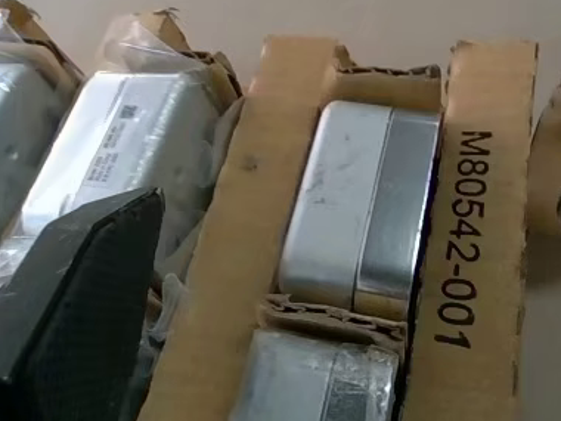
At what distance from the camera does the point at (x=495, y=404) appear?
9 centimeters
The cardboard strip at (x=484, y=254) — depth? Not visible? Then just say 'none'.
10 centimeters
